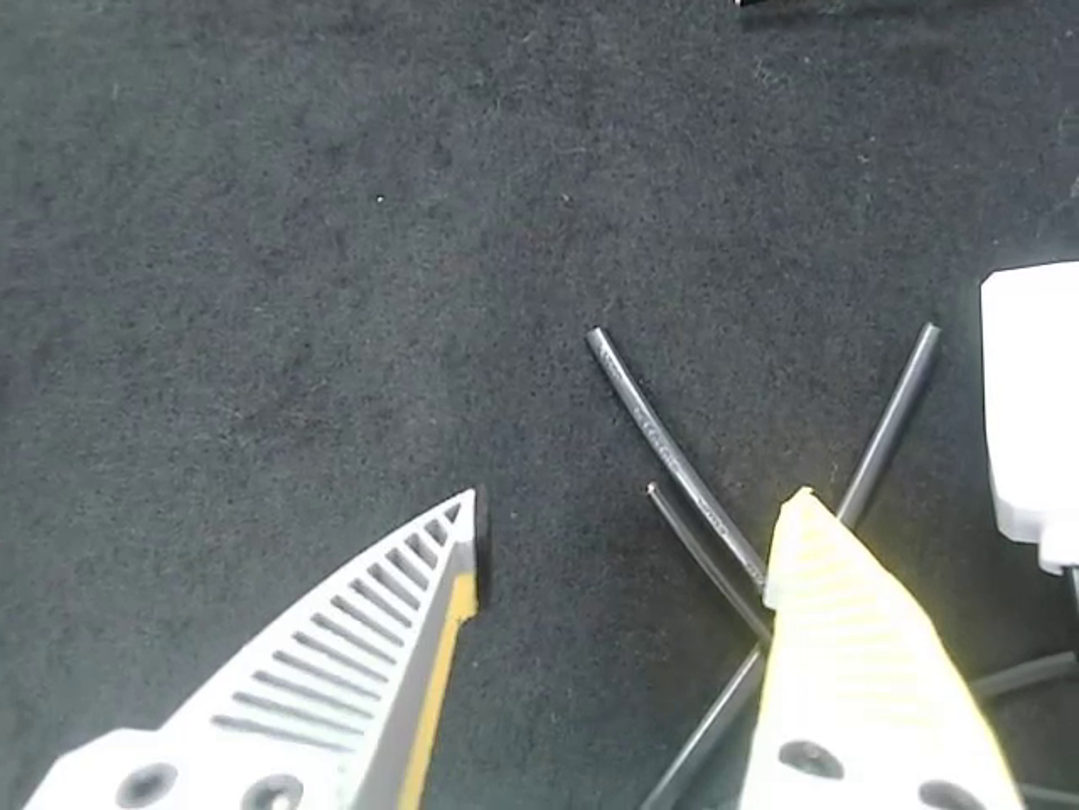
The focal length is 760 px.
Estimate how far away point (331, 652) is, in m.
0.090
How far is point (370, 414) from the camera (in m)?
0.175
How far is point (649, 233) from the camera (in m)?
0.180
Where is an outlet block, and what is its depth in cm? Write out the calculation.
Position in the image: (1032, 407)
Edges: (1030, 269), (1030, 542)
Size in the image = 542 - 269 = 273 px
Actual size ≈ 5.4 cm
Depth = focal length × actual size / size in the image = 760 × 5.4 / 273 = 15.0 cm
